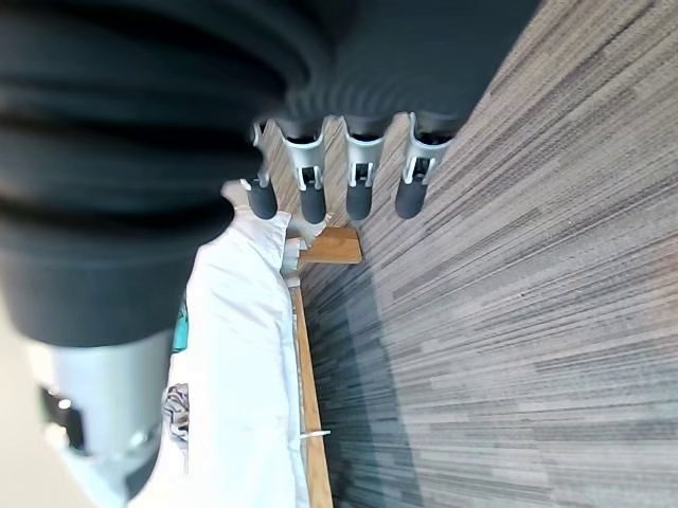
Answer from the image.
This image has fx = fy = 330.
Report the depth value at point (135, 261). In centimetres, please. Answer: roughly 6.3 centimetres
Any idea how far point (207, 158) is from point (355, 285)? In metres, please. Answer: roughly 1.084 metres
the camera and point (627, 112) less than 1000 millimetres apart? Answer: yes
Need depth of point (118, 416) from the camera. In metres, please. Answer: roughly 0.099 metres
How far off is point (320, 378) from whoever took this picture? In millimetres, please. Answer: roughly 1362 millimetres
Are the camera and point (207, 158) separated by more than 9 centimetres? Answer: no
